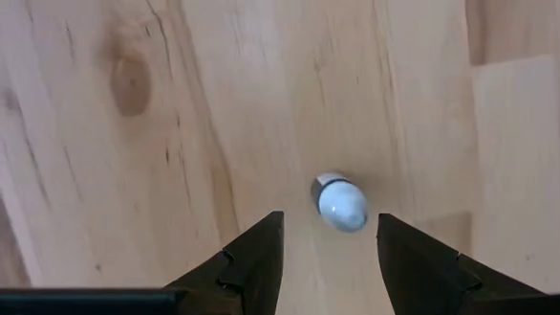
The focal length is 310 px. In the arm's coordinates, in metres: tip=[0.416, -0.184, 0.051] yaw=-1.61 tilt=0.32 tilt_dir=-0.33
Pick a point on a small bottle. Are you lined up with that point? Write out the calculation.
Small bottle: at (340, 201)
Going straight down, the gripper lands at: (336, 229)
Gap right in the picture ≈ 0.001 m
Gap up in the picture ≈ 0.010 m
Picture right, in the arm's axes = (cos(yaw), sin(yaw)) = (cos(-1.61), sin(-1.61)) = (-0.039, -0.999)
Picture up, in the arm's axes = (-sin(yaw), cos(yaw)) = (0.999, -0.039)
Move = gap right × picture right + gap up × picture up = 0.001 × (-0.039, -0.999) + 0.010 × (0.999, -0.039) = (0.010, -0.001) m
New position = tip + move = (0.416, -0.184) + (0.010, -0.001) = (0.426, -0.185) m
Distance to move = √(0.010² + (-0.001)²) = 0.010 m
Lined up (within 0.02 m)? 0.010 < 0.02, so yes
